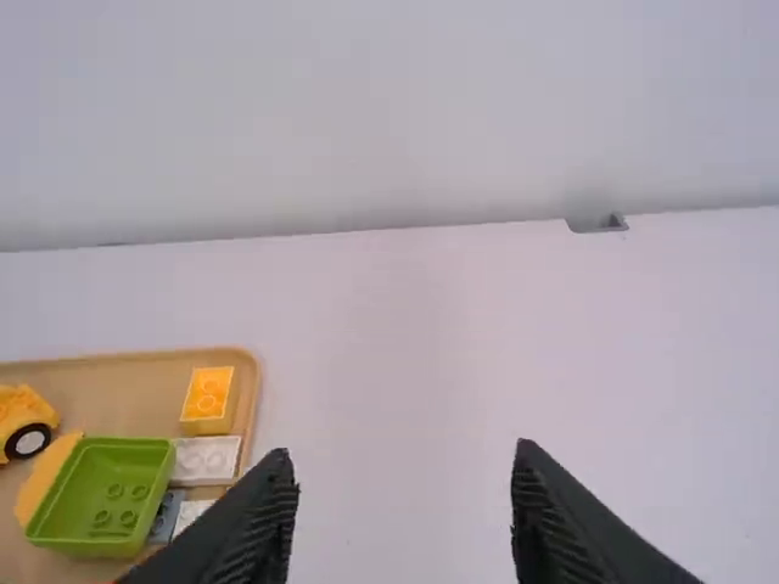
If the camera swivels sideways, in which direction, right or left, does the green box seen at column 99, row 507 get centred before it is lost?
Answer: left
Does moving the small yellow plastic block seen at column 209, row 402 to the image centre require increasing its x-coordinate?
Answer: yes
